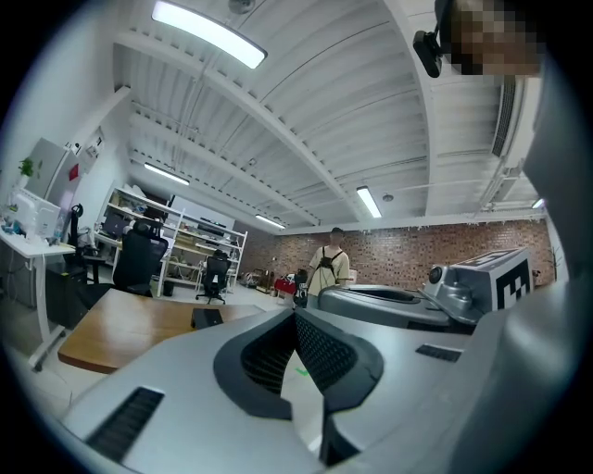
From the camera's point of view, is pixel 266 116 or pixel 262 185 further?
pixel 262 185

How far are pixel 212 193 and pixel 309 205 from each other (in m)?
2.923

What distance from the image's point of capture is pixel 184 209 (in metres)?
3.030

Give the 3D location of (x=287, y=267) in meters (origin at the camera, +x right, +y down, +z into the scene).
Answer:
(-0.306, 1.191, 5.096)

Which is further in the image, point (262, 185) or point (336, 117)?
point (262, 185)

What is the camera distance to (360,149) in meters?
1.844

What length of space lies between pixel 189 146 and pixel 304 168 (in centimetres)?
226.5

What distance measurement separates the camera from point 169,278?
2643 millimetres

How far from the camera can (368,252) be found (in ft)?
11.102

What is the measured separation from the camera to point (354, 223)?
3.845m

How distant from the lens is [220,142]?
6.775ft

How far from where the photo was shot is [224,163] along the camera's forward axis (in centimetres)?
252.5

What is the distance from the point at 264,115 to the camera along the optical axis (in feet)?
4.593

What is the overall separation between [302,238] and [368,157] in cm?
353.6

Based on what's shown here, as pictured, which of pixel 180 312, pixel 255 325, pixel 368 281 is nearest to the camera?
pixel 255 325

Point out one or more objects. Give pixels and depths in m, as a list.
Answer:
- small dark slab (206, 318): 0.465 m

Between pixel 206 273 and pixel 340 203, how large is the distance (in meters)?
3.568

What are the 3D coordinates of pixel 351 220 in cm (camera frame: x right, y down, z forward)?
(178.1, -45.8, 428.3)
